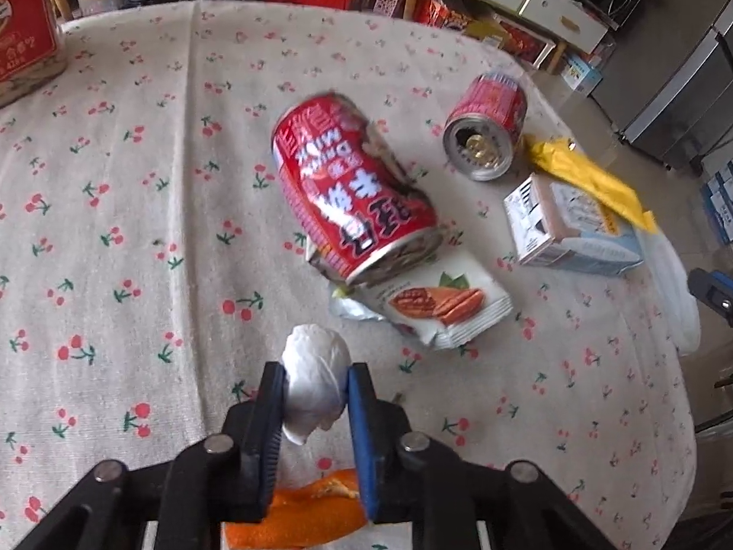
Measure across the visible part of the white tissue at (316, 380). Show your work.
Physical size ≈ 3.3 cm
Edges: (315, 324), (317, 426)
Size in the image = √((317 − 315)² + (426 − 324)²) = 102 px
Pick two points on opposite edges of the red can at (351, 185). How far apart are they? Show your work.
Physical size ≈ 5.0 cm
Edges: (295, 214), (398, 163)
Size in the image = √((398 − 295)² + (214 − 163)²) = 115 px
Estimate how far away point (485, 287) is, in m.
0.162
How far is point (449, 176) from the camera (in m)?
0.221
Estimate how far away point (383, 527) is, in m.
0.129
